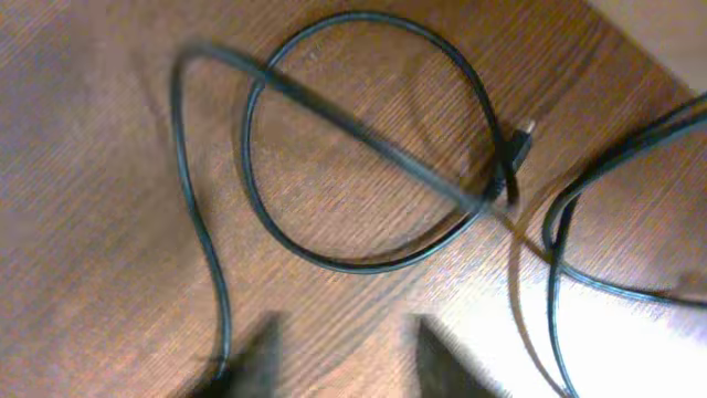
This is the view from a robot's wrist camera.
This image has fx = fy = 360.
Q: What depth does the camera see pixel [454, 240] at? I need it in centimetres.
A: 21.9
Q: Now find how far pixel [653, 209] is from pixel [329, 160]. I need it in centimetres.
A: 20.8
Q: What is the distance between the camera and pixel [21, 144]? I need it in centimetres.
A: 21.6
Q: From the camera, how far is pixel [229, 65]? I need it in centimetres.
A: 22.7
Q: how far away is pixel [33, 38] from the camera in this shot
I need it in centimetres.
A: 22.4
